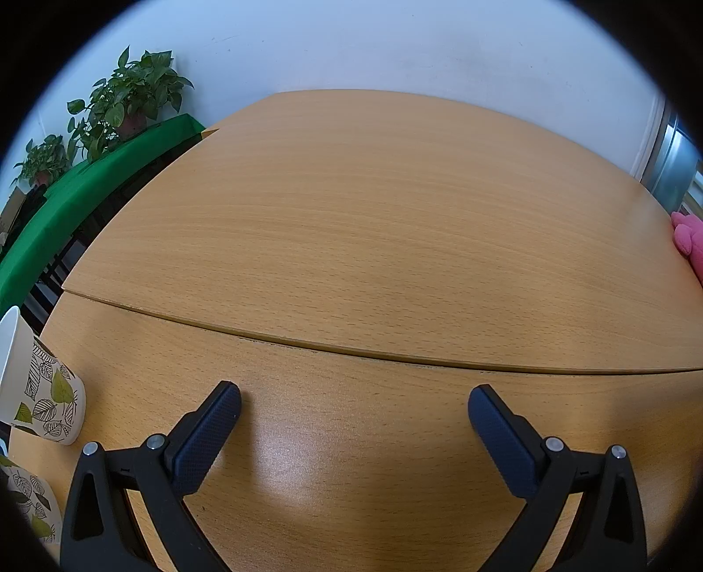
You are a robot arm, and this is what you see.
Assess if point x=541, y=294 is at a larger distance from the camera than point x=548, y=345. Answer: Yes
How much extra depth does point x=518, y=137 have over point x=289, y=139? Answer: The depth of point x=518, y=137 minus the depth of point x=289, y=139 comes out to 8.8 centimetres.
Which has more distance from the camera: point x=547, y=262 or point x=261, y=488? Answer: Comparing point x=547, y=262 and point x=261, y=488, the more distant object is point x=547, y=262.
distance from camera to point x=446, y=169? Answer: Judging by eye, point x=446, y=169 is 24.5 centimetres from the camera.
